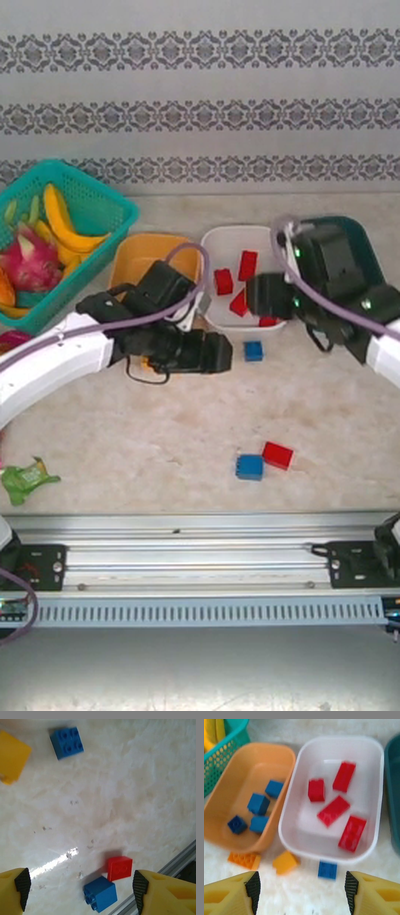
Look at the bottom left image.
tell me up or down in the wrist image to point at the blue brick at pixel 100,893 It has to go down to point at the blue brick at pixel 100,893.
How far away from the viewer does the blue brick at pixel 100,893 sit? Around 23.4 cm.
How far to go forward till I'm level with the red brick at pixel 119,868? Still 13.1 cm.
